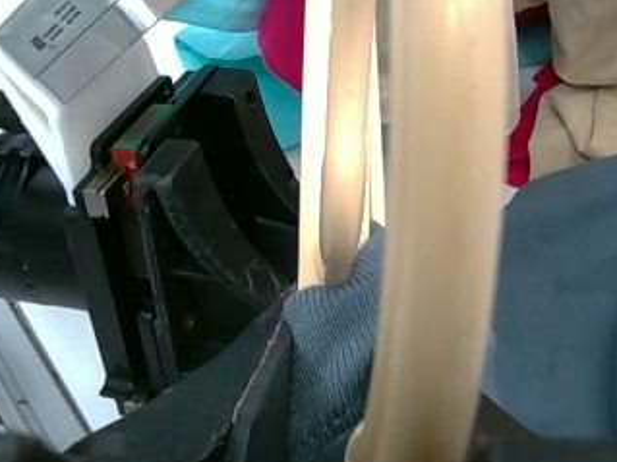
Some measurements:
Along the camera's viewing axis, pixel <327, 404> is 10.3 cm out.
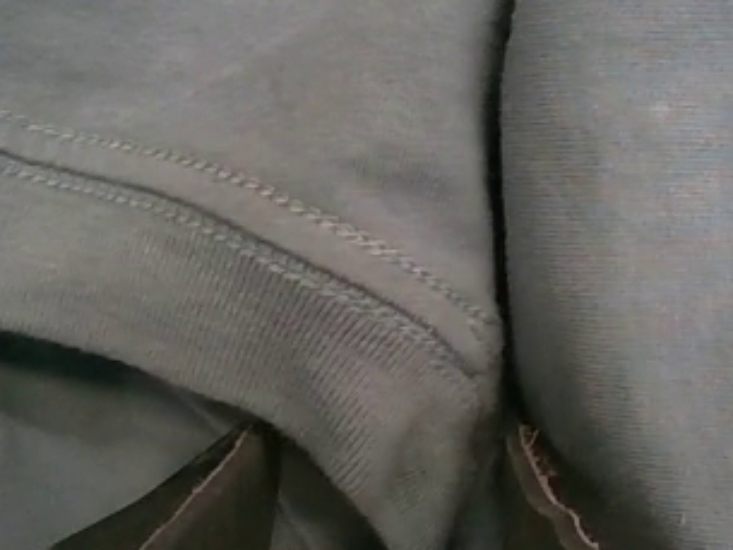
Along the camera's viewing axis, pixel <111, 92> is 13.4 cm out.
